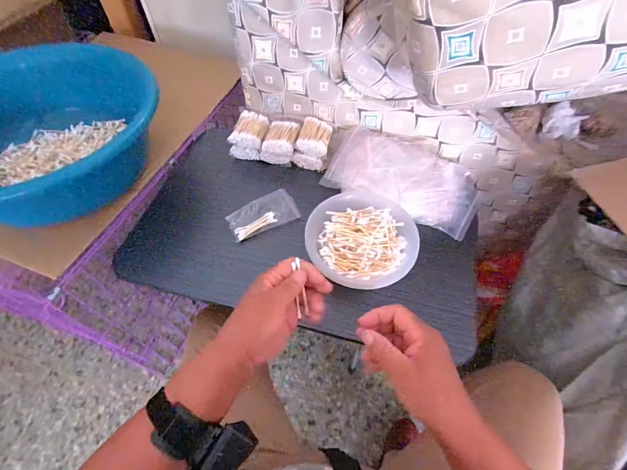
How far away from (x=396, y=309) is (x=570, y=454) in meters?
0.446

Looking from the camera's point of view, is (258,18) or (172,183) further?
(172,183)

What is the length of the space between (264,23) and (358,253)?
38.5 cm

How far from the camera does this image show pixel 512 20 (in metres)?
0.330

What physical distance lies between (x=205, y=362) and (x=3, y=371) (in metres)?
0.972

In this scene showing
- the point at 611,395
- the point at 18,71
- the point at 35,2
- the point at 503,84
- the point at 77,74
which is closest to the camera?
the point at 503,84

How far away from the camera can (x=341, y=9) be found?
1.600 feet

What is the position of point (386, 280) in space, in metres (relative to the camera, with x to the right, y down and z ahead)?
(0.107, 0.067, 0.487)

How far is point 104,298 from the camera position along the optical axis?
3.328ft

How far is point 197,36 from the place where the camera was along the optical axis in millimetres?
865

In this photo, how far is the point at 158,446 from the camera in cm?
29.6

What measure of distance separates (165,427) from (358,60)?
561mm

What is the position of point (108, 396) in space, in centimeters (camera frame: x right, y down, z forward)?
(-53.2, 42.0, 86.4)

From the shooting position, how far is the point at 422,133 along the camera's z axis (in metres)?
0.620

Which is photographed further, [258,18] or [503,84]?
[258,18]

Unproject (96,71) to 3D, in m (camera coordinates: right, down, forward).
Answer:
(-0.479, -0.361, 0.734)

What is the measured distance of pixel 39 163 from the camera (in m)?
0.574

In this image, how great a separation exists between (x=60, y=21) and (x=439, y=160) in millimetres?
1041

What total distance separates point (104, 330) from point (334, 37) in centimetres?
97.8

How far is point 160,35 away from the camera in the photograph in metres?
0.863

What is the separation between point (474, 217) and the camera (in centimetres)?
59.8

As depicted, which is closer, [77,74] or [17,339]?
[77,74]

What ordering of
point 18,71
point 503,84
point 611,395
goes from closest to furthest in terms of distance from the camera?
point 503,84 < point 611,395 < point 18,71
